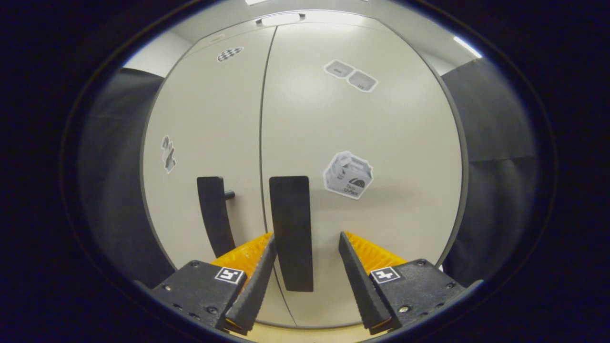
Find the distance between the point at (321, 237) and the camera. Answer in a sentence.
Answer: Relative to the camera, the point at (321, 237) sits at a depth of 14.4 centimetres.
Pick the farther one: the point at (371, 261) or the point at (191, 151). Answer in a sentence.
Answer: When the point at (371, 261) and the point at (191, 151) are compared by camera distance, the farther is the point at (191, 151).
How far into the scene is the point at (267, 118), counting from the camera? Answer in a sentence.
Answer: The camera is separated from the point at (267, 118) by 14.2 centimetres.
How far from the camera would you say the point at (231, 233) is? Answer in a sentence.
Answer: The point at (231, 233) lies at roughly 11.9 centimetres from the camera.
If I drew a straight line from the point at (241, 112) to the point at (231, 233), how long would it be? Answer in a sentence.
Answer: As the crow flies, the point at (241, 112) to the point at (231, 233) is 14.0 centimetres.
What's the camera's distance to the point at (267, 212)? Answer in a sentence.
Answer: The depth of the point at (267, 212) is 14.7 centimetres.
